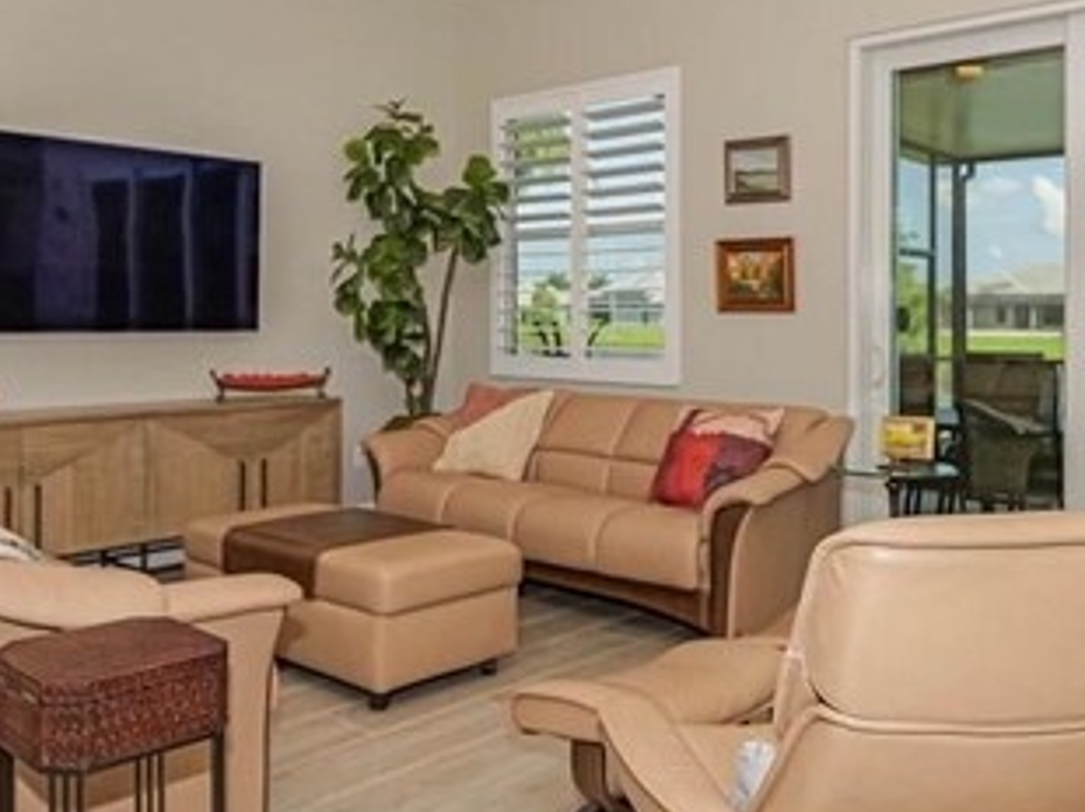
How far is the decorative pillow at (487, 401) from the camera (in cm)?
559.0
